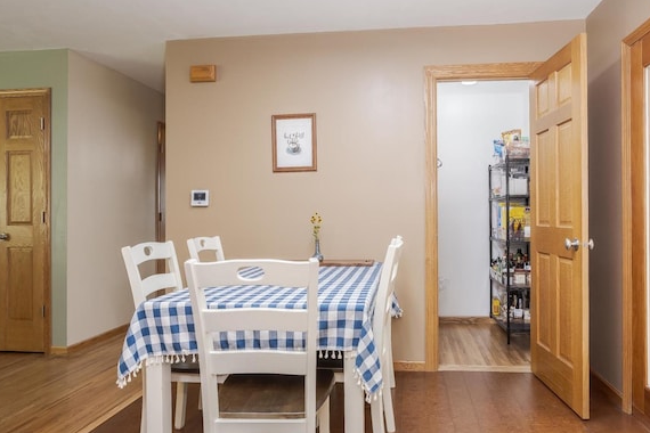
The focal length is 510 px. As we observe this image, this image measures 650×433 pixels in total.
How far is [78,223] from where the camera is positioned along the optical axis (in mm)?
4079

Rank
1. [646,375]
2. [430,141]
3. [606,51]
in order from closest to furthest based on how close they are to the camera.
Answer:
[646,375], [606,51], [430,141]

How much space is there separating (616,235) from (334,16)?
216cm

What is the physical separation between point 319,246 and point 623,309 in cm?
188

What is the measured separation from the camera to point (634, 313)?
257cm

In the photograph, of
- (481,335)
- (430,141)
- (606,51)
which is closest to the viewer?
(606,51)

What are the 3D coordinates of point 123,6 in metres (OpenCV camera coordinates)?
(-1.25, -1.30, 3.18)

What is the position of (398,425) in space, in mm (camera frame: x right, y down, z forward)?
(363, 1033, 2483)

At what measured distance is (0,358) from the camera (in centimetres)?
386

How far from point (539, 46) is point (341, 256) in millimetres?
1970

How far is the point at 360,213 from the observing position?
3.56 metres

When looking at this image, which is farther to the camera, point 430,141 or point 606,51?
point 430,141

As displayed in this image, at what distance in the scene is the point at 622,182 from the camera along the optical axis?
8.76ft

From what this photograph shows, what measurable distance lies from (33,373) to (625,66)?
409cm

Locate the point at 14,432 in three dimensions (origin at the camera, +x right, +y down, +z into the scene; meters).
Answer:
(-1.50, 1.05, 2.47)

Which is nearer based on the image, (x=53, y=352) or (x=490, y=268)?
(x=53, y=352)

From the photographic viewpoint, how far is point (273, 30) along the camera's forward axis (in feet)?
11.7

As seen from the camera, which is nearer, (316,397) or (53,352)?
(316,397)

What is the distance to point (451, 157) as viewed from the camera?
499cm

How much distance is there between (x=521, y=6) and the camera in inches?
124

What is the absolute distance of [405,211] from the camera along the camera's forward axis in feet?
11.5

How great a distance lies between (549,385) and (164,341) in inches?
90.2

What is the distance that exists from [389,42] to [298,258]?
64.6 inches
